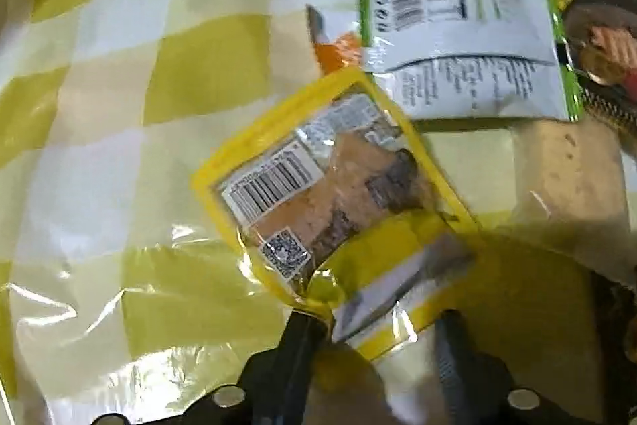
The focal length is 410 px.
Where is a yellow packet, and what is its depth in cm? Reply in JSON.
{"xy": [338, 208], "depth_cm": 13.2}
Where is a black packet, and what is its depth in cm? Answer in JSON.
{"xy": [621, 94], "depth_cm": 13.5}
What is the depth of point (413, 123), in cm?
15.4
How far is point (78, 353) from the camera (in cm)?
11.7
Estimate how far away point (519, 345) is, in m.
0.125
